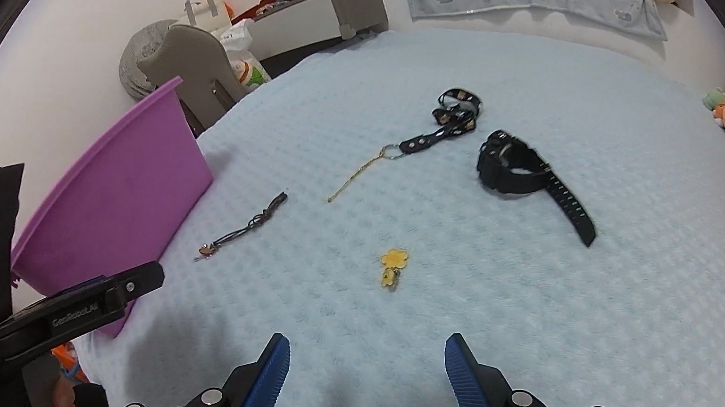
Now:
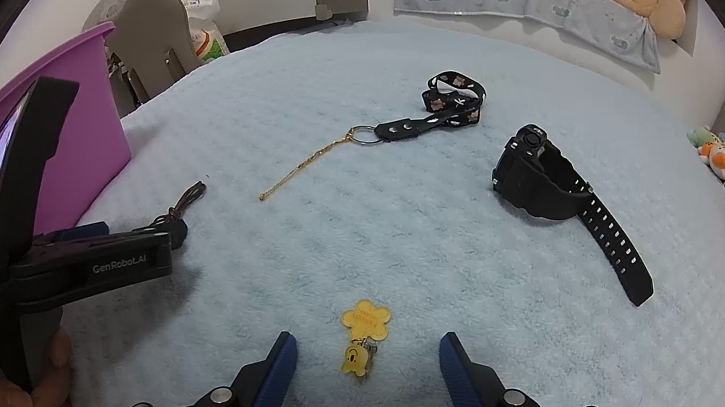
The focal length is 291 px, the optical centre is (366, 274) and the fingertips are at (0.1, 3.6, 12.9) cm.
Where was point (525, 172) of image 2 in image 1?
[491, 165]
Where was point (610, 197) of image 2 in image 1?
[581, 171]
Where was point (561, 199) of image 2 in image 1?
[519, 179]
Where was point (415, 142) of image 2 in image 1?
[428, 151]
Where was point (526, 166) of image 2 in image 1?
[490, 161]
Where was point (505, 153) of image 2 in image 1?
[480, 154]
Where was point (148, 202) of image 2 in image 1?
[242, 209]
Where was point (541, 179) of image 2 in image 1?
[502, 168]
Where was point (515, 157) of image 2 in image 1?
[485, 156]
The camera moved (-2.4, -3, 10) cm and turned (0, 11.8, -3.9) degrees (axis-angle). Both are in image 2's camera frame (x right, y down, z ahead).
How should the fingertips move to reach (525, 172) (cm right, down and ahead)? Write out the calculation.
Same point in image 1: (491, 165)
Lens distortion: significant, but it mostly cancels in the depth
Without the rotation = (491, 165) rotated by (0, -11.8, 3.9) degrees = (431, 178)
Disparity in x = 431 − 525 = -94 px
Pixels from centre = 431 − 366 = 65 px
Depth = (focal length × move right − pixels from centre × move ahead) / disparity = (291 × (-2.4) − 65 × 10) / (-94) = (-698.4 − 650) / (-94) = -1348.4 / (-94) = 14.3 cm
Right of the camera ≈ 9.2 cm
Down from the camera ≈ -6.0 cm
From the fingertips = (right, down, depth) − fingertips = (9.2, -6.0, 14.3) − (0.1, 3.6, 12.9) = (9.1, -9.6, 1.4) cm
Would the fingertips close on that exact spot? no
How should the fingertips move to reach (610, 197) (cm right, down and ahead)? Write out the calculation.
Same point in image 1: (581, 171)
Lens distortion: too large to triangulate
Estimated depth ≈ 17.6 cm
Right of the camera ≈ 20.8 cm
Down from the camera ≈ -6.6 cm
From the fingertips = (right, down, depth) − fingertips = (20.8, -6.6, 17.6) − (0.1, 3.6, 12.9) = (20.7, -10.2, 4.7) cm
Would the fingertips close on that exact spot? no
